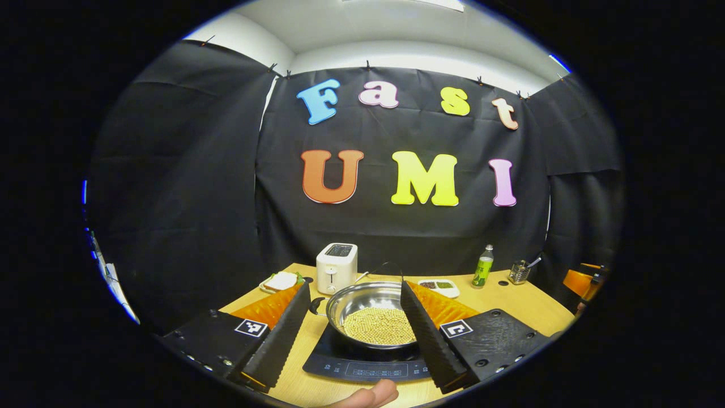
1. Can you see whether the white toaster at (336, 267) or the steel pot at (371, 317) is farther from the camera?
The white toaster.
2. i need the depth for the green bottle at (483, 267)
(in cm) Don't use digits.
Fifty-two centimetres.
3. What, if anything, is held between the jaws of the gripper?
The gripper does not appear to be holding anything between its jaws.
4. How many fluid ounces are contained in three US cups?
24 fluid ounces
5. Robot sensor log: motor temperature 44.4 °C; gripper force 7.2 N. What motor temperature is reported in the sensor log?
The reported motor temperature is 44.4 °C.
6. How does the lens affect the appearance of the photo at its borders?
The wide-angle lens produces a curved, distorted view surrounded by black borders.
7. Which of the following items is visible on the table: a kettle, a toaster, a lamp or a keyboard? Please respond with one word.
Toaster
